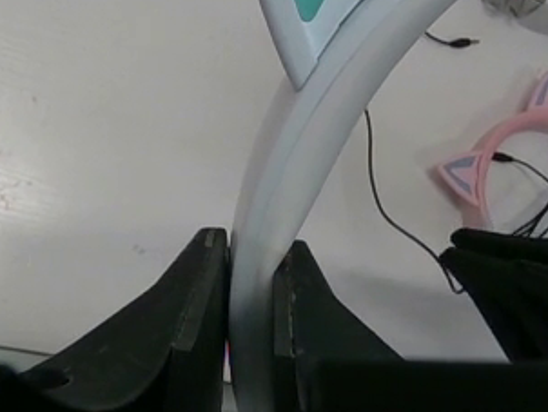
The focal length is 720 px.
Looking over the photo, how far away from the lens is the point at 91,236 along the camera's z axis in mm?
521

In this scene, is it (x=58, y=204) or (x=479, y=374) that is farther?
(x=58, y=204)

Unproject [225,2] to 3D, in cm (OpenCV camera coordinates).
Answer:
(-3.9, -16.6, 57.6)

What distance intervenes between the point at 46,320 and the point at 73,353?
44.4 centimetres

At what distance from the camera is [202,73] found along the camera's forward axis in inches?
22.18

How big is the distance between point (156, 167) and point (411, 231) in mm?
230

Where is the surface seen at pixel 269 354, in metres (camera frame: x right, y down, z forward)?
(-0.001, 0.028, 0.135)

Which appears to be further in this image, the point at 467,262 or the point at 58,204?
the point at 58,204

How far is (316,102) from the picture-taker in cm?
11.8

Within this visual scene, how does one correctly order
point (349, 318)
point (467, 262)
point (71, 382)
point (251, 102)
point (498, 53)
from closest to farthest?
1. point (71, 382)
2. point (349, 318)
3. point (467, 262)
4. point (251, 102)
5. point (498, 53)

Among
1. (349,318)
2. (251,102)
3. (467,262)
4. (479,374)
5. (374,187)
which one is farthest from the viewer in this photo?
(374,187)

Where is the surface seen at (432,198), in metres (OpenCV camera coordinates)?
(0.142, -0.007, 0.638)

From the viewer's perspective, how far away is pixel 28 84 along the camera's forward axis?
0.51 meters

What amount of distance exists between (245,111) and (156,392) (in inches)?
20.27

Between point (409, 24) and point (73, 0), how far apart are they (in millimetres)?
465

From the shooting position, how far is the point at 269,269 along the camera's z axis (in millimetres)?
130

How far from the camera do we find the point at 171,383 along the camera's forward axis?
0.07 m

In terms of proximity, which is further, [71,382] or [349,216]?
[349,216]

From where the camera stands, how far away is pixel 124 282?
0.53m

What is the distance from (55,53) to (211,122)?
12.8 centimetres

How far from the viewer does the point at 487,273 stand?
401mm

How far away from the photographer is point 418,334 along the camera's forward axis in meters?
0.62

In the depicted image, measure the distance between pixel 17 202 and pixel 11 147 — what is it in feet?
0.13
